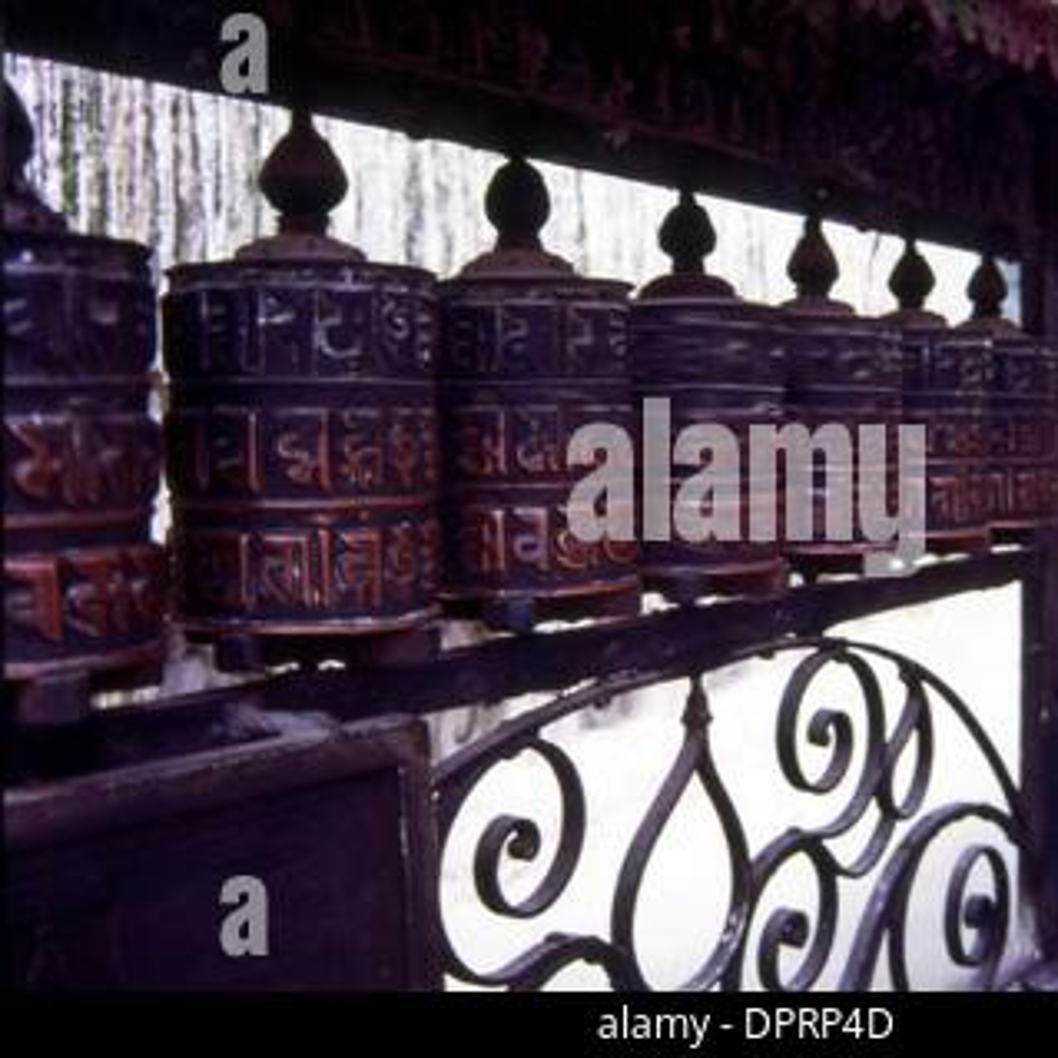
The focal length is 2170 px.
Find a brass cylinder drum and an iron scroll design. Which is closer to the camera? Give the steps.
Brass cylinder drum: at (303, 446), depth ≈ 172.9 cm
Iron scroll design: at (827, 860), depth ≈ 239.1 cm
Compare the depths: 172.9 < 239.1
Closer to the camera: brass cylinder drum
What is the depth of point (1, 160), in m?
1.63
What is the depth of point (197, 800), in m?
1.66
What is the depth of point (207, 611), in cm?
175.3
